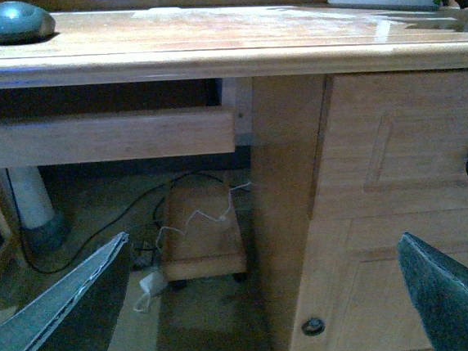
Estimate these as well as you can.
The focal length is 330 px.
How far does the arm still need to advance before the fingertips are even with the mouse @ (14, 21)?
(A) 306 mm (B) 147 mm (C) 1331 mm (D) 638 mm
A
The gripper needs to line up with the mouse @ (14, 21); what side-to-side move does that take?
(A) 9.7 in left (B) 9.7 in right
A
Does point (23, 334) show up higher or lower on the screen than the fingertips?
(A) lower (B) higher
A
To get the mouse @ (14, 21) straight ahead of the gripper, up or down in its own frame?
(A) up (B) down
A
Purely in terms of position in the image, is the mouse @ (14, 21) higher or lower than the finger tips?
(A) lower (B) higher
B
